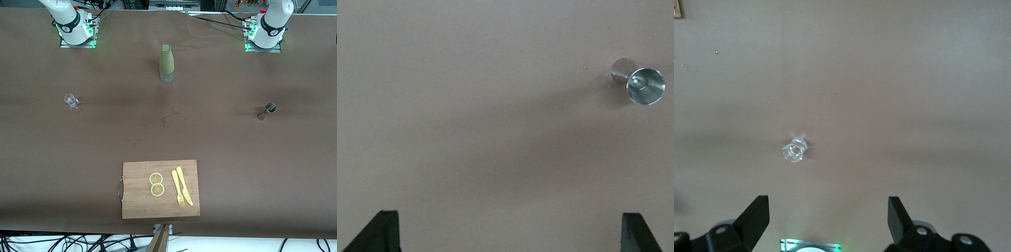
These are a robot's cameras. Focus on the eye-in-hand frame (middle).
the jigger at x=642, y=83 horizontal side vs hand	right
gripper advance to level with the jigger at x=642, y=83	37 centimeters
